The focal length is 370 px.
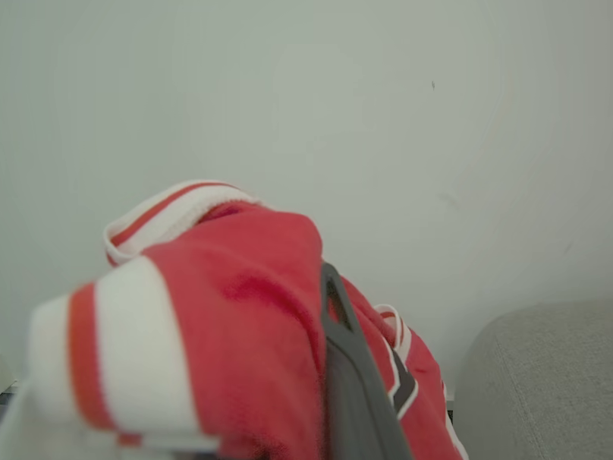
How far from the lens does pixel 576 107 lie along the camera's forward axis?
18.32 inches

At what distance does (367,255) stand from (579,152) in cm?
32.3

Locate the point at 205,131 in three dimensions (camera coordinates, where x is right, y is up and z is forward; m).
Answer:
(-0.156, 0.150, 0.574)

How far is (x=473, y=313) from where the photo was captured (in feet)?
1.941

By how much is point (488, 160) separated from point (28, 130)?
2.439ft

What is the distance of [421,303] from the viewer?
0.604 metres

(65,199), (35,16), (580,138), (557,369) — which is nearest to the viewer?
(557,369)

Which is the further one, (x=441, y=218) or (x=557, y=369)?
(x=441, y=218)

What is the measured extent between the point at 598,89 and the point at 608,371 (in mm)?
352

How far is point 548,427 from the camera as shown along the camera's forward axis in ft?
0.937

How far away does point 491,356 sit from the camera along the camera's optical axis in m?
0.399

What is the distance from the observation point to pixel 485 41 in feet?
1.515

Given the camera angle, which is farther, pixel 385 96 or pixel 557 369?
pixel 385 96

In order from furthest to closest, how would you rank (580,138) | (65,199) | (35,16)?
(65,199) > (35,16) > (580,138)

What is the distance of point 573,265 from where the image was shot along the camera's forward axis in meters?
0.535

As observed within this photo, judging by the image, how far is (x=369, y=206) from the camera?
564mm

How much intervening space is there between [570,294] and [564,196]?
0.524 feet

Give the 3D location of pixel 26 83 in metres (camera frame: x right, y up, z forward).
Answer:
(-0.459, 0.239, 0.603)

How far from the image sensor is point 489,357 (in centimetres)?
40.0

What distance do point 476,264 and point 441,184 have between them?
0.140 metres

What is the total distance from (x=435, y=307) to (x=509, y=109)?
1.036 feet

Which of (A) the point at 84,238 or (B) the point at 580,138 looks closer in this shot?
(B) the point at 580,138

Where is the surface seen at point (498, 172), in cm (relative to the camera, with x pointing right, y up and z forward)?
(26.8, 8.0, 51.2)
